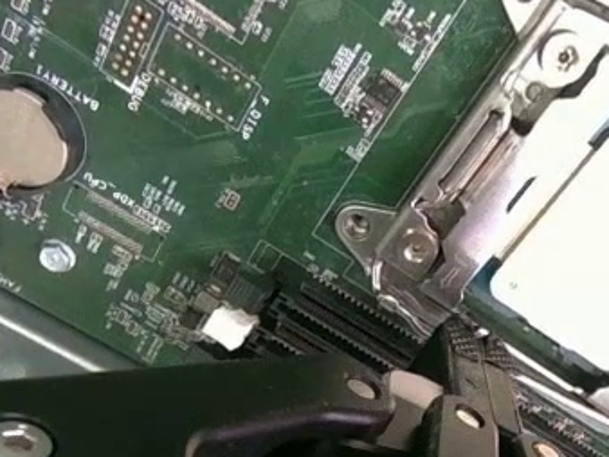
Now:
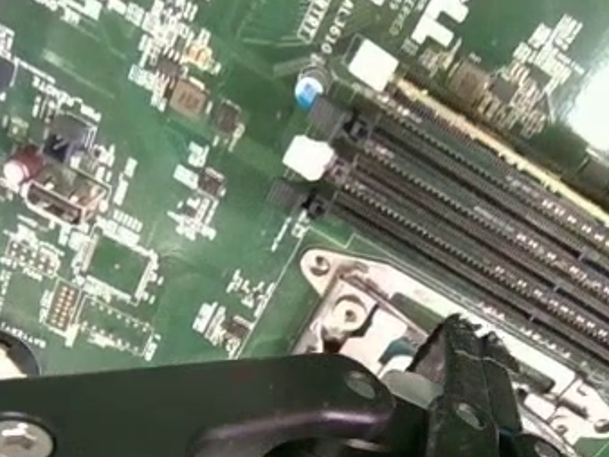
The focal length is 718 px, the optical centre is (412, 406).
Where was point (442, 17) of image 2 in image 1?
out of view
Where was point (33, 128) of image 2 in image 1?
out of view
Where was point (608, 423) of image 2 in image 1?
out of view
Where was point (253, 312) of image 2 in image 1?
[411, 62]
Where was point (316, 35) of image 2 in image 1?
out of view
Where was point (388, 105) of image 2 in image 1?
out of view
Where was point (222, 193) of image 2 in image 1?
out of view
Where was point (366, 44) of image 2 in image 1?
out of view
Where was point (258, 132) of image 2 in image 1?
out of view
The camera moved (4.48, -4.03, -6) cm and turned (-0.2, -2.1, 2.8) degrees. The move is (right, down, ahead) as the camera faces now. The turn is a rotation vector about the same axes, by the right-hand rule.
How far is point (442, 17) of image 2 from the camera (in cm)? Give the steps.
Match in image 1: out of view, so can't triangulate
Depth ≈ 15.1 cm
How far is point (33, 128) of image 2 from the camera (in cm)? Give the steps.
Match in image 1: out of view, so can't triangulate
Depth ≈ 16.9 cm
